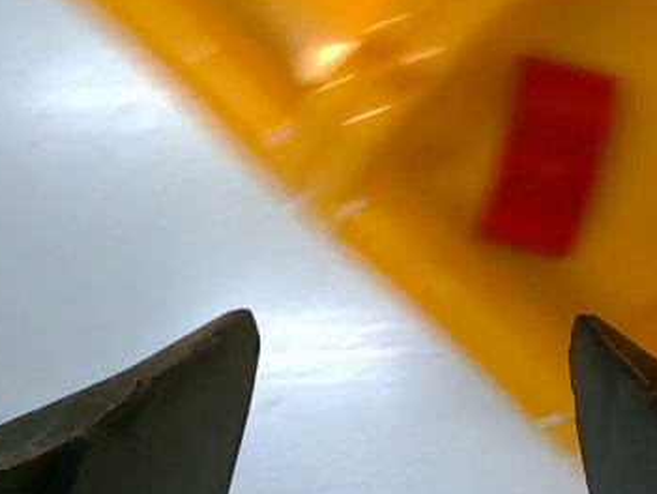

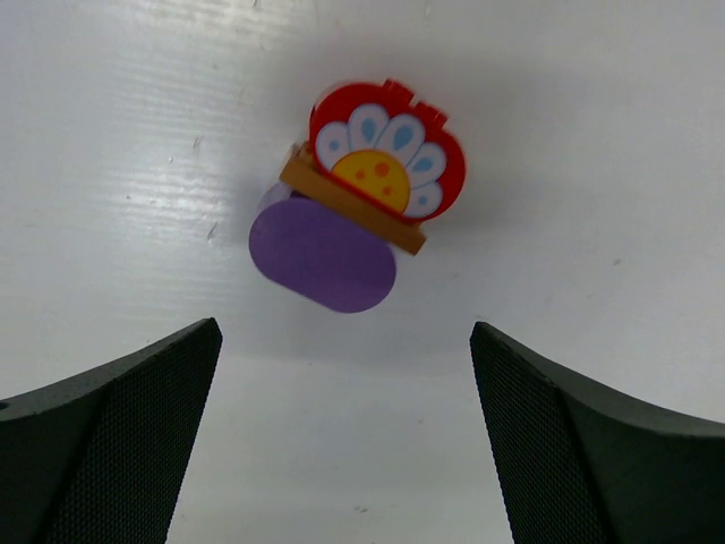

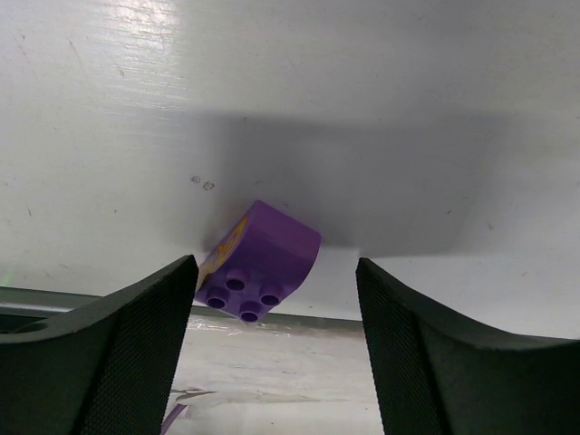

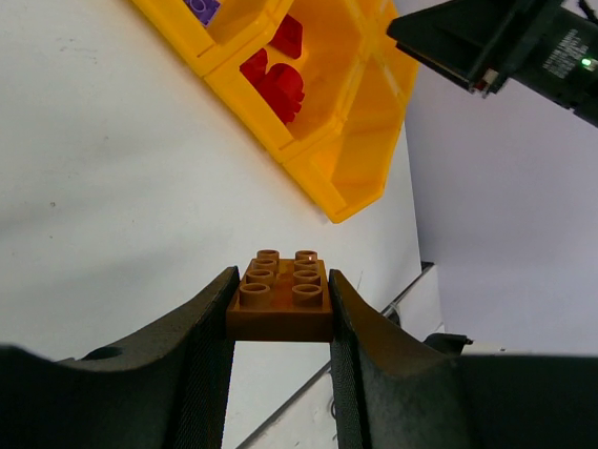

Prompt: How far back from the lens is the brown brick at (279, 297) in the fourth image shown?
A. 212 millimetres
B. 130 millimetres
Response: B

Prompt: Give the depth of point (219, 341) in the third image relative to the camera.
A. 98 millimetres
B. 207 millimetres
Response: B

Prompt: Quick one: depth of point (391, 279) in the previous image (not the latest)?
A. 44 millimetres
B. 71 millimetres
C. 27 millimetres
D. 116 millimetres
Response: D

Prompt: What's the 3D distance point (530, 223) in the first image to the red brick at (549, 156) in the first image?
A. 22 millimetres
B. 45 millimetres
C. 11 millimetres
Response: A

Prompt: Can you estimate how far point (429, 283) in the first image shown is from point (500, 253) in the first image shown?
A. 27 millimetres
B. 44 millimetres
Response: B

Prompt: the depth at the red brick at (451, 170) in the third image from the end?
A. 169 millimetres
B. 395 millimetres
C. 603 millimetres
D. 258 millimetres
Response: A

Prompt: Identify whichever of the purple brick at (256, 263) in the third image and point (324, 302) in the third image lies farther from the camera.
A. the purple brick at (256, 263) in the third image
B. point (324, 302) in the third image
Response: B

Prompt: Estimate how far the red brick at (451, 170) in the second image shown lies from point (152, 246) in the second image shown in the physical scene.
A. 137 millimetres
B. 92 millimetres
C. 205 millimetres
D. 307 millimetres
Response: A

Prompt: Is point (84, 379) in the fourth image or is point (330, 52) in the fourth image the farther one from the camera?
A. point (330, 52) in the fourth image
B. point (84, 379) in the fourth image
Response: A

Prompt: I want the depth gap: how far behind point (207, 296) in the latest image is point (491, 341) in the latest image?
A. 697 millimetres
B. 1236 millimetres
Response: A

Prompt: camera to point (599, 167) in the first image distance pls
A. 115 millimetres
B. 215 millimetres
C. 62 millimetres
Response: B

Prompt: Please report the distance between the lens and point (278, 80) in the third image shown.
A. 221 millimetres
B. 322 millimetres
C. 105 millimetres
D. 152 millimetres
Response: C

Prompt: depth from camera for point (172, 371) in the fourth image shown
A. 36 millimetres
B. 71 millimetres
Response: B

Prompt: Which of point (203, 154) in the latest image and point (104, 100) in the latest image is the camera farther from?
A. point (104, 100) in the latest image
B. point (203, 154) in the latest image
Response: B

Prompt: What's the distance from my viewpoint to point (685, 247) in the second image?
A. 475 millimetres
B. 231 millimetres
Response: B

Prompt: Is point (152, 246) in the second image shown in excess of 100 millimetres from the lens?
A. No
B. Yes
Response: B

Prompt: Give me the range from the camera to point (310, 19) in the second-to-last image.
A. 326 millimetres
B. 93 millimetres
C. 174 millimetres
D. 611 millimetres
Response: B

